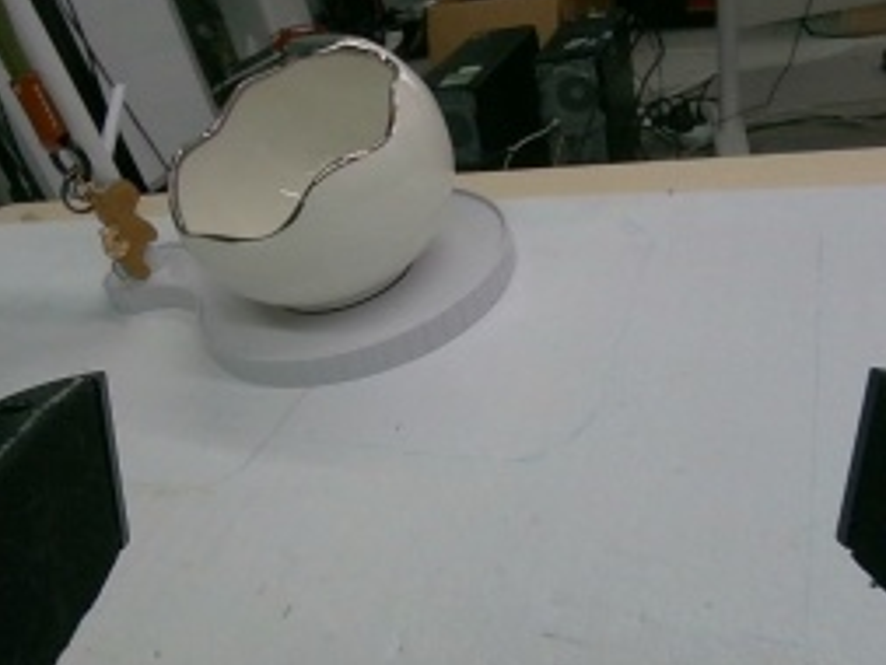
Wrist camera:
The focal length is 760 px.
Prompt: Say the tan bear charm is blown rightward. Does it drift toward the edge or the middle of the image?
Response: The middle

Prompt: Pushing it toward the image centre, which direction does the tan bear charm go: left or right?
Response: Right

